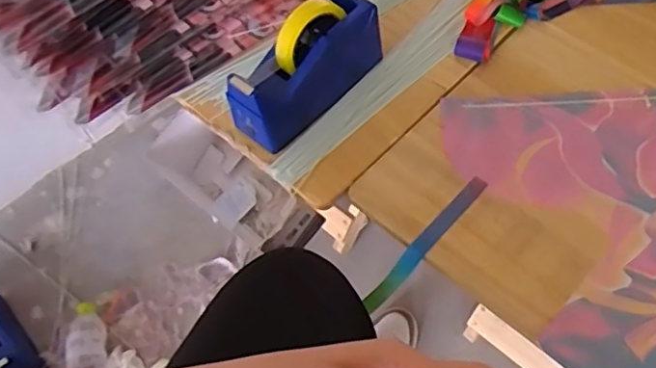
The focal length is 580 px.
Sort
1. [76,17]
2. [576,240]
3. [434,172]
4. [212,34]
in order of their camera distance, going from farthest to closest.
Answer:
[212,34]
[76,17]
[434,172]
[576,240]

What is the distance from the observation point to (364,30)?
0.69 metres

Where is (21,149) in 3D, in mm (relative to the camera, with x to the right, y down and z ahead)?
(-588, -68, 1254)

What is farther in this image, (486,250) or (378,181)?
(378,181)

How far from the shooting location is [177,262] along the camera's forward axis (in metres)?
1.21

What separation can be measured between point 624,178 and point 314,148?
0.37 metres

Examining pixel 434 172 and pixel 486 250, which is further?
pixel 434 172

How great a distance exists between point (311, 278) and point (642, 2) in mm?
604

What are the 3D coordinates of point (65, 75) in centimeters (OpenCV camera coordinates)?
(-30.7, -13.1, 75.5)

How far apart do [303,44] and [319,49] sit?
0.02m

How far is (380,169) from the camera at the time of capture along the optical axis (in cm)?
68.3

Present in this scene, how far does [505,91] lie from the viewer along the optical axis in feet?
2.41

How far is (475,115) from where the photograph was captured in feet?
2.31

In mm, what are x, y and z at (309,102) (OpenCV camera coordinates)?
(-18, -97, 701)

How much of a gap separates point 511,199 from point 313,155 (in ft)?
0.79

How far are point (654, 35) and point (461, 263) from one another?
455 millimetres

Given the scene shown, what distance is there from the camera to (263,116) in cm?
66.4

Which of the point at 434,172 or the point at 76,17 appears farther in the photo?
the point at 76,17

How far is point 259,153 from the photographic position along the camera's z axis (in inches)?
27.94

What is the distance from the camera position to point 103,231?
4.123 feet

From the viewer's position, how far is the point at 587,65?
743mm

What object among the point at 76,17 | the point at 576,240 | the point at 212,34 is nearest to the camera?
the point at 576,240

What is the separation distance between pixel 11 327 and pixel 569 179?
1.01 meters
